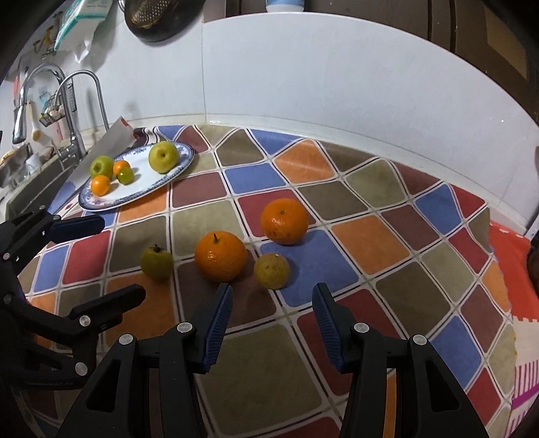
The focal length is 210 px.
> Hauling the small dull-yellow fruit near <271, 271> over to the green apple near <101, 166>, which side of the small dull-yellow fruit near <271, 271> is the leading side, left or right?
left
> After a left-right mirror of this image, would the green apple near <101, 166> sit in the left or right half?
right
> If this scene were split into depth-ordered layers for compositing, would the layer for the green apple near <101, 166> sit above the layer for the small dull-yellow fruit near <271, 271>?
no
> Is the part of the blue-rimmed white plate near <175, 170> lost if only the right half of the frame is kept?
yes
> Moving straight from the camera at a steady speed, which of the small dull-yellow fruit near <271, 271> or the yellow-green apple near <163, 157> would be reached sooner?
the small dull-yellow fruit
